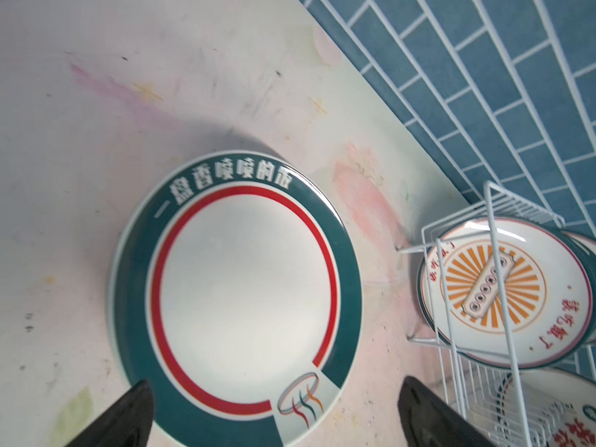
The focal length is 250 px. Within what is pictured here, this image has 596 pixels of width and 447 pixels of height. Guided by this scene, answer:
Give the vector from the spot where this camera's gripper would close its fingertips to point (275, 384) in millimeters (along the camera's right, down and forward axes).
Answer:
(-8, 59, 97)

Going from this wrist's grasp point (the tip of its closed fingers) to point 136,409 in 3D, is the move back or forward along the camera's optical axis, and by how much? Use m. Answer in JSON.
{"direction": "back", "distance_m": 0.025}

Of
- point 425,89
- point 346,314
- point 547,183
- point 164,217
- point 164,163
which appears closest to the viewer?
point 164,217

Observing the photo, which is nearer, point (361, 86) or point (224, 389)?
point (224, 389)

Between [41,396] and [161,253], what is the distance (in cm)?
9.9

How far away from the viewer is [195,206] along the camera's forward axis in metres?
0.173

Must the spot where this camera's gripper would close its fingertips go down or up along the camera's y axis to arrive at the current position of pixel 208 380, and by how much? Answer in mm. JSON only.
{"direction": "down", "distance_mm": 42}

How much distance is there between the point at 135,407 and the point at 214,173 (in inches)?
5.61

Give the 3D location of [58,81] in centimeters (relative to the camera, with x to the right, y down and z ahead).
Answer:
(-16.5, -9.1, 16.5)

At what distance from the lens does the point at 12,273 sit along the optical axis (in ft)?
0.419

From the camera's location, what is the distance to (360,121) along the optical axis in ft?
1.245

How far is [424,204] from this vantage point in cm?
44.5

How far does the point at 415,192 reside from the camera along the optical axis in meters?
0.436

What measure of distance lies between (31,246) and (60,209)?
2.6cm

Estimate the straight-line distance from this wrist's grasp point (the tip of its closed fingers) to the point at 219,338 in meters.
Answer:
0.100

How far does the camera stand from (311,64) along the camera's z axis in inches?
13.36

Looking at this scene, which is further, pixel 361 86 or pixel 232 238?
pixel 361 86

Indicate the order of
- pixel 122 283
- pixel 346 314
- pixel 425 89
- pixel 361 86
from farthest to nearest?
pixel 425 89 > pixel 361 86 > pixel 346 314 > pixel 122 283

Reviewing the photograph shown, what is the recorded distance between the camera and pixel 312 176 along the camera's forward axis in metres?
0.296

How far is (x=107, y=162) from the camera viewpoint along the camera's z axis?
17.1 cm

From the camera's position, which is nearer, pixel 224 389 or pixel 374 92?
pixel 224 389

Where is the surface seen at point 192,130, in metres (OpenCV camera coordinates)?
(-0.094, -0.074, 0.217)

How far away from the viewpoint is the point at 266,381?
18.5cm

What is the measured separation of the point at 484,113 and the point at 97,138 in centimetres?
52.7

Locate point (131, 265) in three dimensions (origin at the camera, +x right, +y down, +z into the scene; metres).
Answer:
(-0.096, 0.023, 0.134)

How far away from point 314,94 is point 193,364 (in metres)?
0.308

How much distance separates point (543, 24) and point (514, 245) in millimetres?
246
